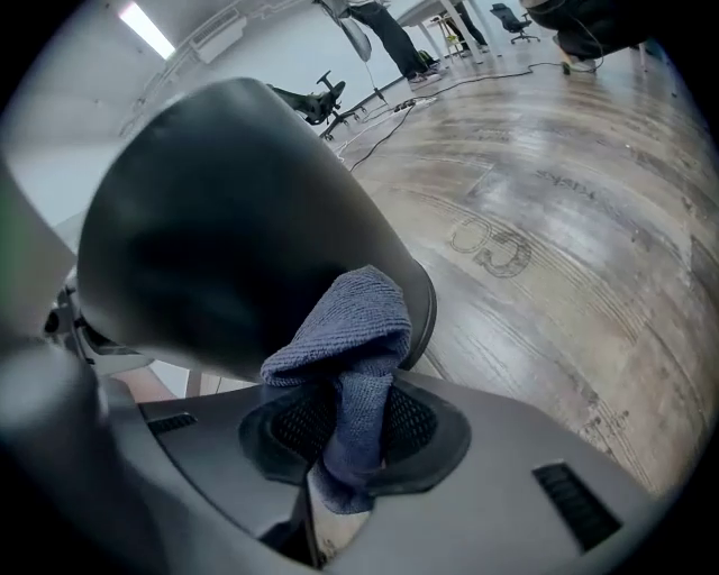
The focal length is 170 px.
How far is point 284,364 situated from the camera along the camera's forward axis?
0.071m

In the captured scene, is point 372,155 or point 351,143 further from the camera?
point 351,143

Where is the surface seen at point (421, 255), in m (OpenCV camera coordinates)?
(0.097, -0.046, 0.243)

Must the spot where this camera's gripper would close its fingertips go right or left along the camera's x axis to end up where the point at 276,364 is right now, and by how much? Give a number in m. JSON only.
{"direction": "left", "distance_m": 0.031}

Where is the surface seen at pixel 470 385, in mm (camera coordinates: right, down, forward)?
(113, 100, 137)

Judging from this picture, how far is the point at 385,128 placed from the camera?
65.4 cm

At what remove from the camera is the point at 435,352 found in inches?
6.89

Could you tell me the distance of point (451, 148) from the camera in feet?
1.014

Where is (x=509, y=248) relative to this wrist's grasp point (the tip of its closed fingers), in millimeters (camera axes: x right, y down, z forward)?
(193, -99, 57)

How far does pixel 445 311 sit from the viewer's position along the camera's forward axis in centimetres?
18.8

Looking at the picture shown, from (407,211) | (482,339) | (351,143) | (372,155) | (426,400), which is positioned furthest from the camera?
(351,143)

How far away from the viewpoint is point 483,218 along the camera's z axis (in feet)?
0.658

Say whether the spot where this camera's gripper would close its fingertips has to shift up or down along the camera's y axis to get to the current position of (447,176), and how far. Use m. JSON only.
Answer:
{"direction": "up", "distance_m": 0.269}

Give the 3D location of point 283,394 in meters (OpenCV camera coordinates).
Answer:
(-0.034, 0.050, 0.067)

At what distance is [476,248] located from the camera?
0.192 metres

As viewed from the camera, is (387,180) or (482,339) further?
(387,180)

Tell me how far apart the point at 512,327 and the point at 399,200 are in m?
0.309

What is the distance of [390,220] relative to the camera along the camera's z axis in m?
0.323

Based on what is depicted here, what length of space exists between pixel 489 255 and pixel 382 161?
49.0 cm

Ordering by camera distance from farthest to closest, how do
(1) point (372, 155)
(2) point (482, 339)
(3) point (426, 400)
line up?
(1) point (372, 155) > (2) point (482, 339) > (3) point (426, 400)

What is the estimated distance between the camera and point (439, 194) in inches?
10.65

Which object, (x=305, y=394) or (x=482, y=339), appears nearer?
(x=305, y=394)

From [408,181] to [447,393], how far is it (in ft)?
1.353

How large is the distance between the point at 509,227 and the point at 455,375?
197 millimetres

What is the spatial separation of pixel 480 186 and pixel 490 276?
17.1 centimetres

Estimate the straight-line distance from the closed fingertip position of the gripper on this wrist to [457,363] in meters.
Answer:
0.126

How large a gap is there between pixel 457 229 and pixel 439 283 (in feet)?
0.296
